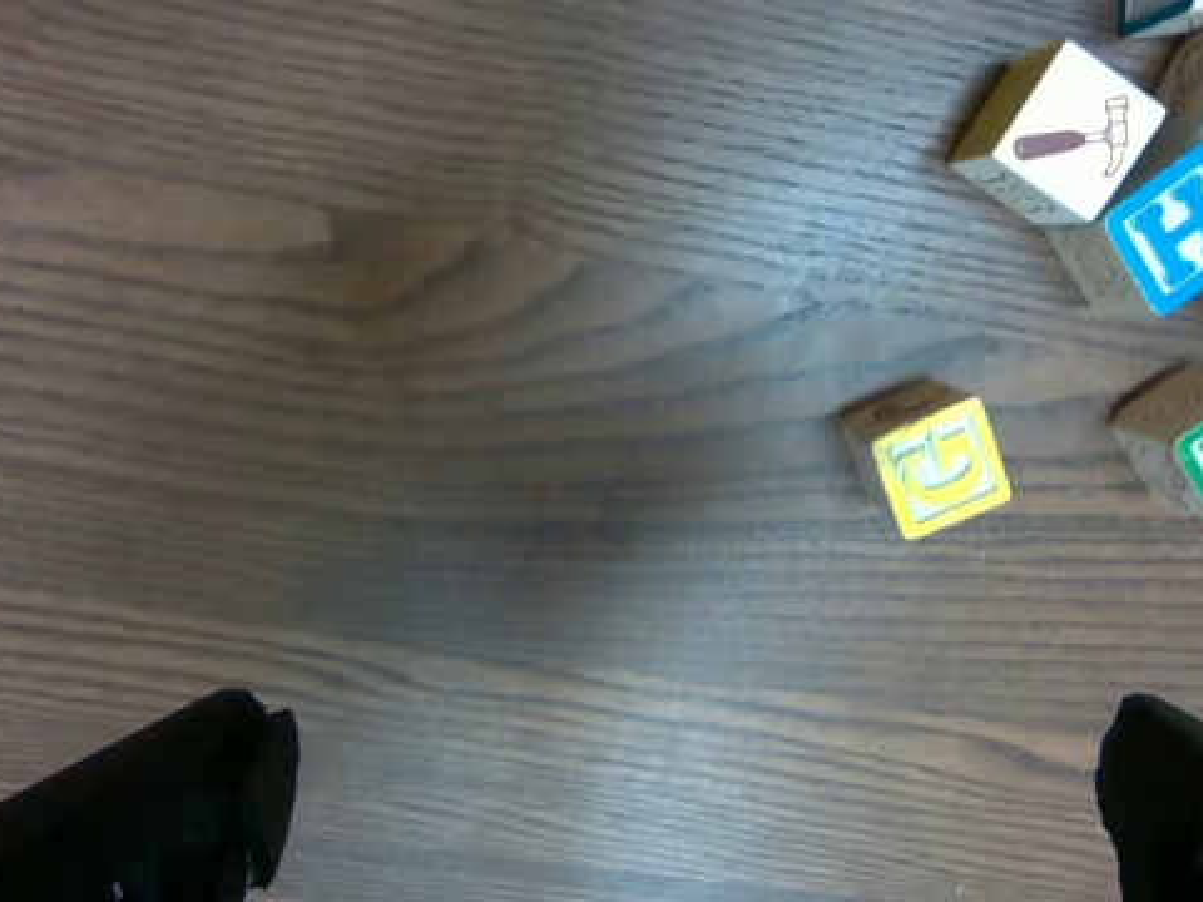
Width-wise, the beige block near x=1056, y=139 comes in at 3.8cm.
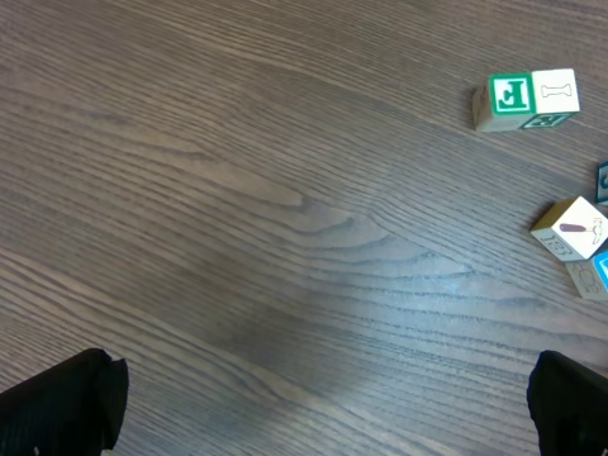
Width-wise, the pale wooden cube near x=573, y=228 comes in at 3.9cm.
